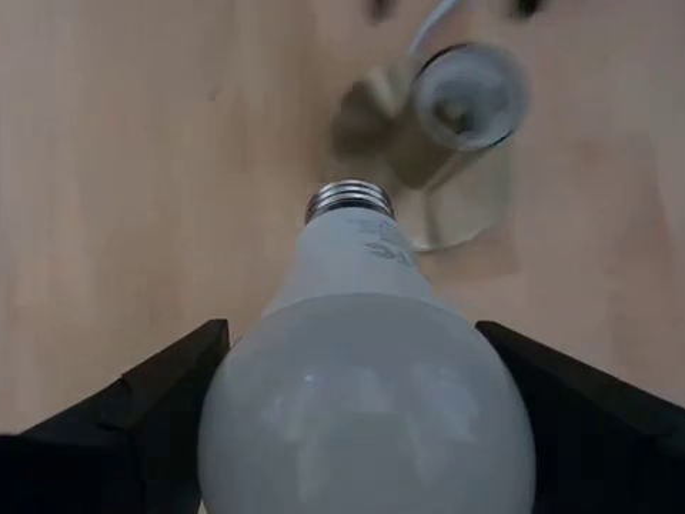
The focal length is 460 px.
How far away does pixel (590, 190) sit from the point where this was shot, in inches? About 10.0 in from the camera.
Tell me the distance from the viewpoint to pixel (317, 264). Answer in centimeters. About 8.9 cm from the camera.
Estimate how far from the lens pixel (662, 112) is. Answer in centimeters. 26.4 cm, roughly.
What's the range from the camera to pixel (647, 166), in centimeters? Close to 26.0 cm.
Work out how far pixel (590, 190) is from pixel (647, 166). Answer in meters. Best guess: 0.036 m.
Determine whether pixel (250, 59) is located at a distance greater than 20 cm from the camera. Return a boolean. True
